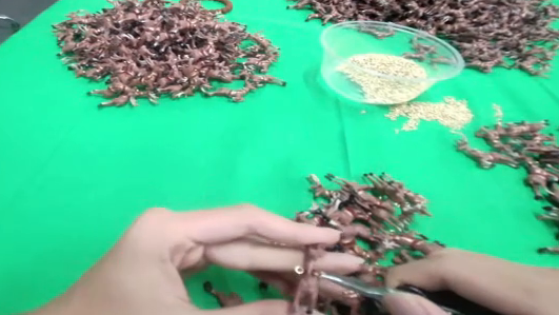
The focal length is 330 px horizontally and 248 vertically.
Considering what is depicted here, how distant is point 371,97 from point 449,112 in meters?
0.082

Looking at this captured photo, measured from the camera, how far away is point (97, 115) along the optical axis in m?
0.291

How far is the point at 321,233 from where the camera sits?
17.0 centimetres

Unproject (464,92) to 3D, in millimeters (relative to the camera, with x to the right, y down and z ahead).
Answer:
(211, -102, 403)

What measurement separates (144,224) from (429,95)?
35.5cm

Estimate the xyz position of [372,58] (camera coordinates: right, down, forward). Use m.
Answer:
(0.110, -0.157, 0.390)

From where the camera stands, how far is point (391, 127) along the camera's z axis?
0.342 meters

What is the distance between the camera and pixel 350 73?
1.244 ft

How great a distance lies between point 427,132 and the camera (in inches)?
13.64

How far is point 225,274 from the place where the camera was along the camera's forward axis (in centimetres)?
22.3

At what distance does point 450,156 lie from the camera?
0.329 metres

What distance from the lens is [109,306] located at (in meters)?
0.142

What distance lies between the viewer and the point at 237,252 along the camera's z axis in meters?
0.168

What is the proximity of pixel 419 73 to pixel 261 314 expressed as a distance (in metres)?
0.339

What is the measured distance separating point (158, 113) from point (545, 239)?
334 millimetres

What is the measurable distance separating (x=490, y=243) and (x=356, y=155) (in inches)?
4.69

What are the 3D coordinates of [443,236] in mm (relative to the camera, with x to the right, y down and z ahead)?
(114, 70, 272)
